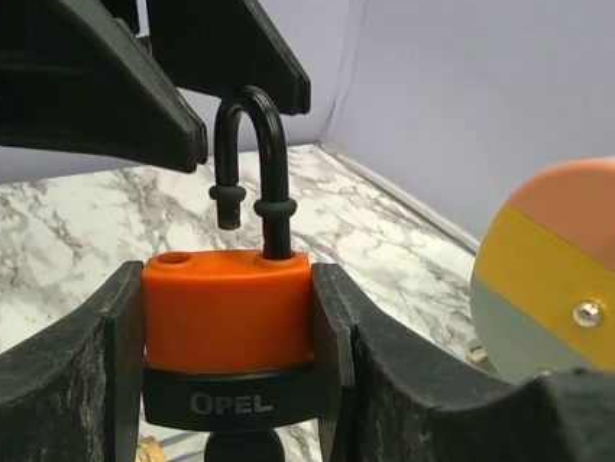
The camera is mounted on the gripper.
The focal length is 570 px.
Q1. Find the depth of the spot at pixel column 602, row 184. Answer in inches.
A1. 18.2 in

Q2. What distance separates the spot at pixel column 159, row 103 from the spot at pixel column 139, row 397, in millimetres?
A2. 71 mm

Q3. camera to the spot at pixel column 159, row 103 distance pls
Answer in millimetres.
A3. 141 mm

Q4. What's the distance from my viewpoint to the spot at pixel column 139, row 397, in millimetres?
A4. 126 mm

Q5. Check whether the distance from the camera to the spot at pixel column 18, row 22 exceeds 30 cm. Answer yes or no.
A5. No

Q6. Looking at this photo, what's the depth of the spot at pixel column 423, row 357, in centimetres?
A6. 8.7 cm

